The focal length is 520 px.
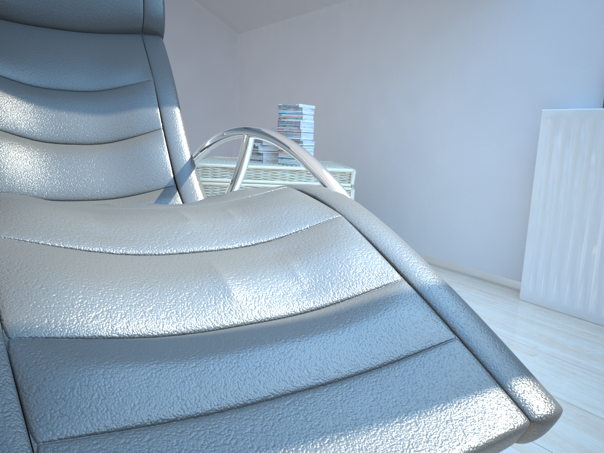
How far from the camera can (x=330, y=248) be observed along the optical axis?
2.64ft

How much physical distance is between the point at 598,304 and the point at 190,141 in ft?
11.2

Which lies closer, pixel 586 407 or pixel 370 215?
pixel 370 215

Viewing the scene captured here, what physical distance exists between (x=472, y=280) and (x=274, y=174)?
1.08m

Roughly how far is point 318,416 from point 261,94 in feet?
13.1

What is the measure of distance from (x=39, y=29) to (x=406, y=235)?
2.05m

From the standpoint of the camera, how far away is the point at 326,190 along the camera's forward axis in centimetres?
102

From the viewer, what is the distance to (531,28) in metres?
2.26

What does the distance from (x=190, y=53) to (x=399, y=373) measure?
4215 mm

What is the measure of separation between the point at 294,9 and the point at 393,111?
4.12 ft

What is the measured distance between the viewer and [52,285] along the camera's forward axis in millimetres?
573

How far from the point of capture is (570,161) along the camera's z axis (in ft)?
6.65

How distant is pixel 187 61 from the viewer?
4365 millimetres

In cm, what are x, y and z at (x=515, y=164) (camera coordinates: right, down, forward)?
(97, -28, 236)

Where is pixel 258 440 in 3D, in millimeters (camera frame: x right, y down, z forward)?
(-41, 200, 488)

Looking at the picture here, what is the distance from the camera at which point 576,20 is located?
210 centimetres

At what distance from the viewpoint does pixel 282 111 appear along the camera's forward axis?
2520 millimetres

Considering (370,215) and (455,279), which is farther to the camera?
(455,279)

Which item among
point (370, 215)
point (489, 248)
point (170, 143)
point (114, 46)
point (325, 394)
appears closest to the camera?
point (325, 394)

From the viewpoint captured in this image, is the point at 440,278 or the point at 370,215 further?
the point at 370,215

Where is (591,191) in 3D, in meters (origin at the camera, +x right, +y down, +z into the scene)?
(1.09, -0.13, 1.96)

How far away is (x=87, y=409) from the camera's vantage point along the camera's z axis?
0.46 meters

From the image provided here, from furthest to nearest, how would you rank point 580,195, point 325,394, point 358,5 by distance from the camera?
point 358,5
point 580,195
point 325,394
